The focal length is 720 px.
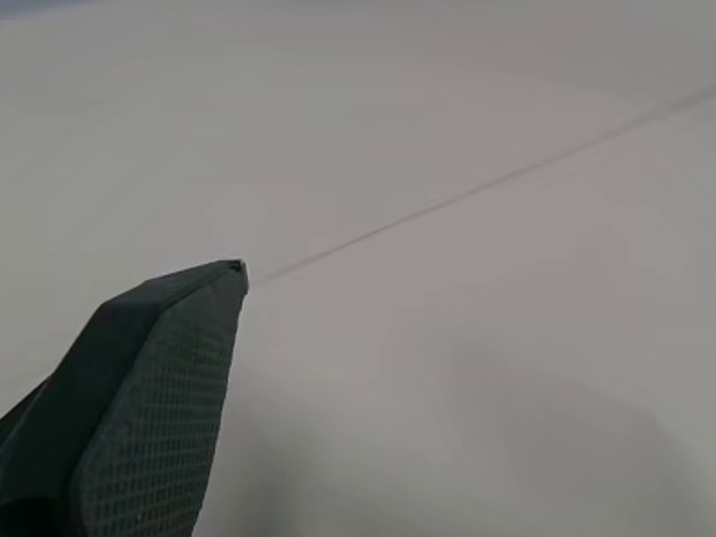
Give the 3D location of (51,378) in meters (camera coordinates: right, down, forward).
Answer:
(-0.028, 0.010, 0.069)

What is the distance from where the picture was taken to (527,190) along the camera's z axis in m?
0.24

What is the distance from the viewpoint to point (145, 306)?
7.7 centimetres

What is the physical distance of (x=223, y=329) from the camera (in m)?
0.10

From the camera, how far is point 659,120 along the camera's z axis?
28.0 cm

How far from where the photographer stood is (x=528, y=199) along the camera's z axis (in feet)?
0.79

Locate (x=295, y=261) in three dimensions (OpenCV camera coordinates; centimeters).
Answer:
(-1.9, -0.2, 22.5)

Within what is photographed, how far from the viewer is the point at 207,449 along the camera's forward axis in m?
0.09

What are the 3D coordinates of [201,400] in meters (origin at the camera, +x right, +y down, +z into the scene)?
(-0.018, 0.015, 0.087)

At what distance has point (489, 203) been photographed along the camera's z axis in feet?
0.79

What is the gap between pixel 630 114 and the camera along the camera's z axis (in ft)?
0.94

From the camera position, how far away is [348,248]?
0.23 meters
